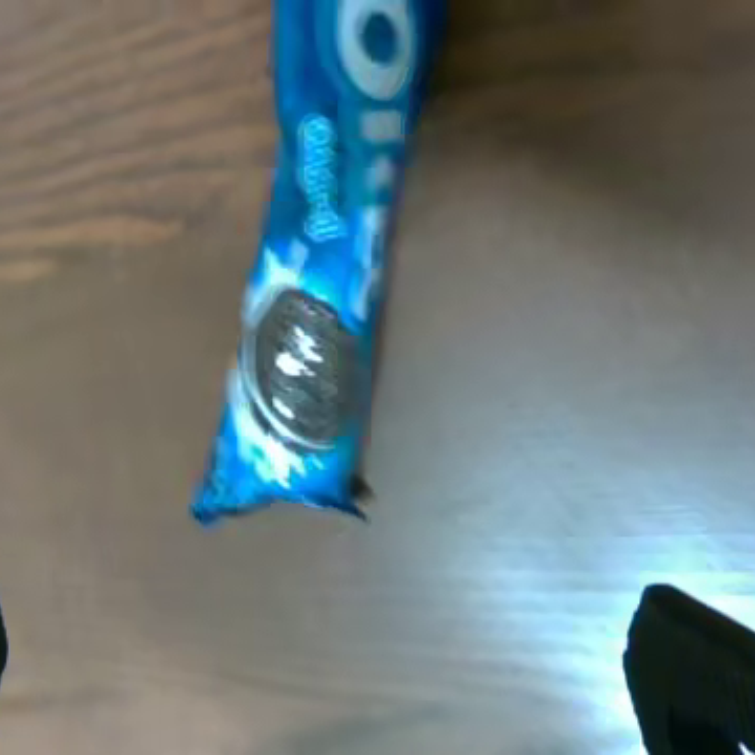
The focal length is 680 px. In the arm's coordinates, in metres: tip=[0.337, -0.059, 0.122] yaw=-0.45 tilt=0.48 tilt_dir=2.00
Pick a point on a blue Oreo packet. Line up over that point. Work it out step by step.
Blue Oreo packet: at (309, 315)
Going straight down, the gripper lands at: (461, 427)
Error right in the picture ≈ -0.034 m
Error up in the picture ≈ 0.037 m
Picture right, in the arm's axes = (cos(yaw), sin(yaw)) = (cos(-0.45), sin(-0.45)) = (0.900, -0.435)
Picture up, in the arm's axes = (-sin(yaw), cos(yaw)) = (0.435, 0.900)
Move = error right × picture right + error up × picture up = -0.034 × (0.900, -0.435) + 0.037 × (0.435, 0.900) = (-0.015, 0.048) m
Target = tip + move = (0.337, -0.059) + (-0.015, 0.048) = (0.322, -0.011) m
Distance to move = √((-0.015)² + 0.048²) = 0.050 m
Lined up to begin with (within 0.02 m)? 0.050 ≥ 0.02, so no
